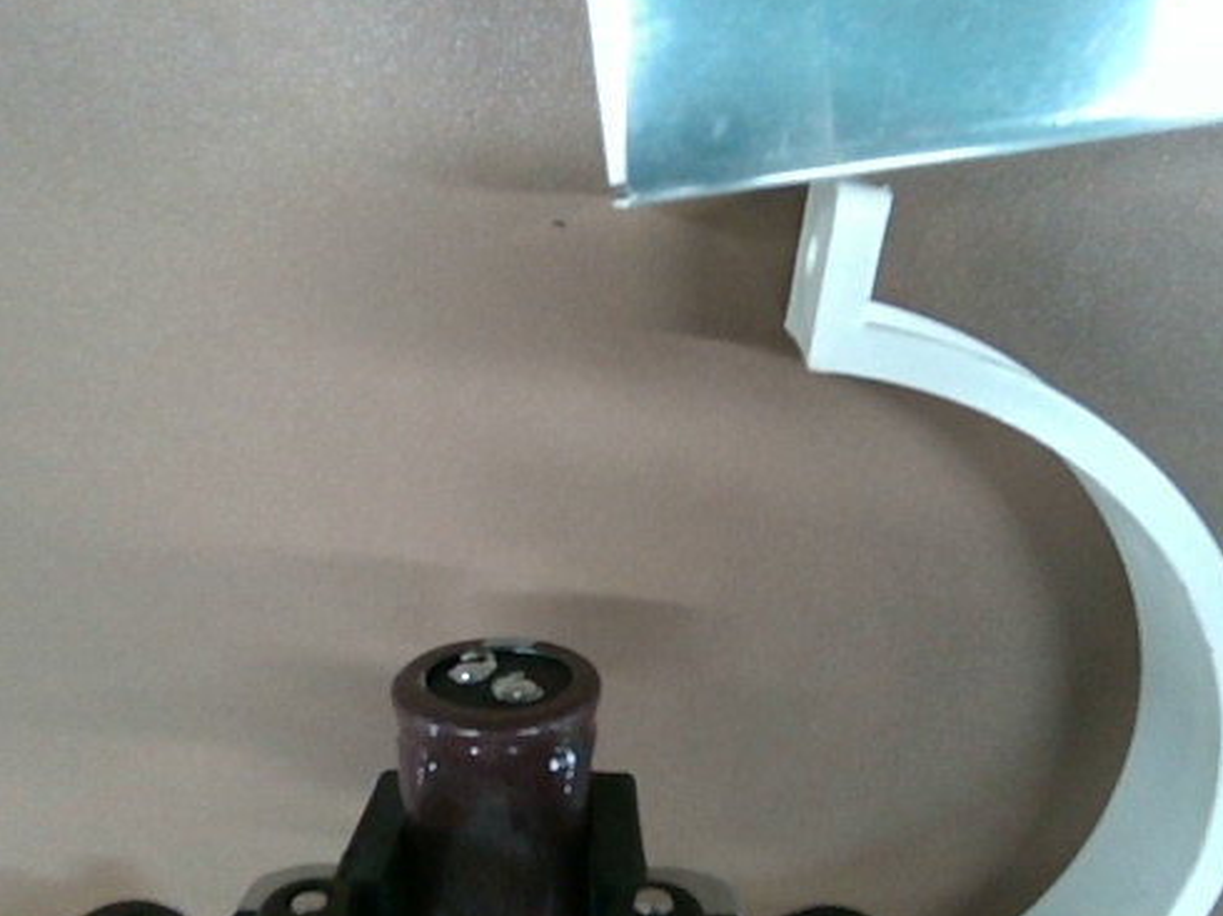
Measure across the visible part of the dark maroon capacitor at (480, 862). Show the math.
True size ≈ 2.4 cm
Endpoints: (415, 862), (582, 862)
Size in pixels = 582 − 415 = 167 px
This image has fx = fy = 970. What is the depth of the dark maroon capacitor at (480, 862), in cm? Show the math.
Distance from the camera = focal length × true size ÷ size in pixels = 970 × 2.4 ÷ 167 = 13.9 cm
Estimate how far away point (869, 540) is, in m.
0.17
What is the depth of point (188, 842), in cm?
20.2
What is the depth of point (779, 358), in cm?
16.2
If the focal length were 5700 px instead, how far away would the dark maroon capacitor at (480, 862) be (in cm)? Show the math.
Distance from the camera = focal length × true size ÷ size in pixels = 5700 × 2.4 ÷ 167 = 81.9 cm
